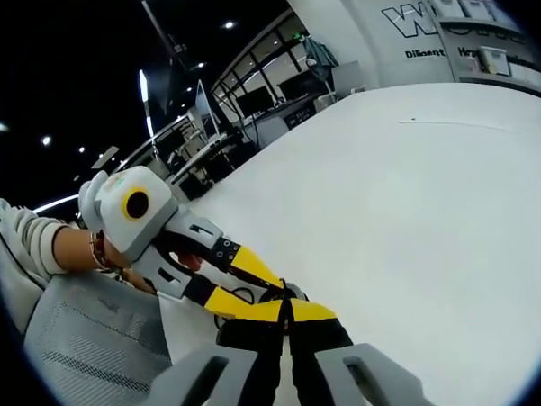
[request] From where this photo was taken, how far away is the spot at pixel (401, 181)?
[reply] about 19.4 centimetres
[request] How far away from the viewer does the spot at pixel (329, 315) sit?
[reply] about 7.7 centimetres
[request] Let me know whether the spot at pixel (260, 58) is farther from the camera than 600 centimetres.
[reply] no
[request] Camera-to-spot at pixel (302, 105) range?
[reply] about 204.3 centimetres
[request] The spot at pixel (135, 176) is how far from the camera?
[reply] about 12.9 centimetres
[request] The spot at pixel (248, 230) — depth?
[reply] about 28.4 centimetres
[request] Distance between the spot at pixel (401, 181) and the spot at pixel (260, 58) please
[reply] about 425.1 centimetres
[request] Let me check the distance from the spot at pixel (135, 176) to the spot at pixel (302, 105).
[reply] about 227.6 centimetres
